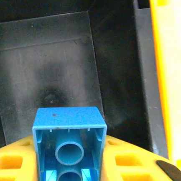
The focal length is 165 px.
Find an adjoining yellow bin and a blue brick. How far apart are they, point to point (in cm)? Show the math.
Adjoining yellow bin: pixel (173, 66), depth ≈ 8.5 cm
Blue brick: pixel (69, 127), depth ≈ 6.8 cm
Difference in the image plane ≈ 6.1 cm
Depth difference = 8.5 − 6.8 = 1.7 cm
Distance = √(difference in the image plane² + depth difference²) = √(6.1² + 1.7²) = 6.3 cm
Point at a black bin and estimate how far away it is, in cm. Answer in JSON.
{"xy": [38, 63], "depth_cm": 15.2}
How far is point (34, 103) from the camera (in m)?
0.15
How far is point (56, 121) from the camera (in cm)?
7.1
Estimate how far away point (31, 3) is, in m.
0.12
